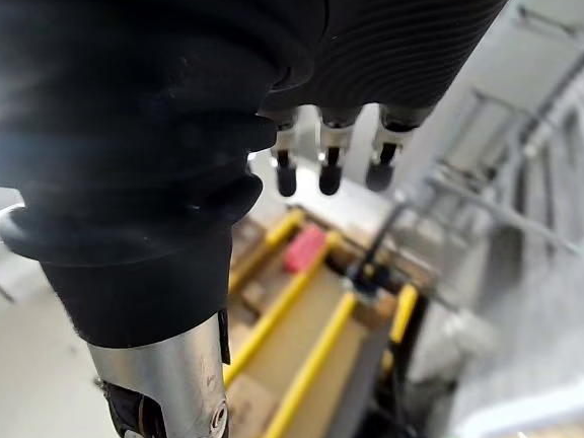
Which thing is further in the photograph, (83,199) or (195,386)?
(195,386)

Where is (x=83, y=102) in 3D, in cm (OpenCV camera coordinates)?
(-3.2, -1.8, 4.7)

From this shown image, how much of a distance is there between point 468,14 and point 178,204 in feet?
0.23

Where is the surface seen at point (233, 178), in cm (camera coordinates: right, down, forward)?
(-1.3, -0.9, 7.1)

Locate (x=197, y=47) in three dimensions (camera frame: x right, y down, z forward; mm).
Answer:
(-15, -27, 49)

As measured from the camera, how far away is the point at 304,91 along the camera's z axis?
3.45 inches

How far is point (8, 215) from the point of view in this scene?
60mm

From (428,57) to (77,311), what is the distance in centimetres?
10.2

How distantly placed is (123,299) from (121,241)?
0.062 feet

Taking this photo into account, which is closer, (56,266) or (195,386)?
(56,266)

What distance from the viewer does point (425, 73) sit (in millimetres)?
78

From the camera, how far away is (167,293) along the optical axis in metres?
0.07

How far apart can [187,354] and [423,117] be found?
101 millimetres

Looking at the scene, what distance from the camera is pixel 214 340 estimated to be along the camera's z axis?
0.09 metres

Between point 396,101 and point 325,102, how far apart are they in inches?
0.79

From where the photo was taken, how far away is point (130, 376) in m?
0.08

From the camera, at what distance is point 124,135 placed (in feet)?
0.17

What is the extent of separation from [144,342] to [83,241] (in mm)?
32

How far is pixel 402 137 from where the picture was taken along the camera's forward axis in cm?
12.3

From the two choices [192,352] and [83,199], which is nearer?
[83,199]

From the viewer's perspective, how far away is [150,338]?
0.08 metres
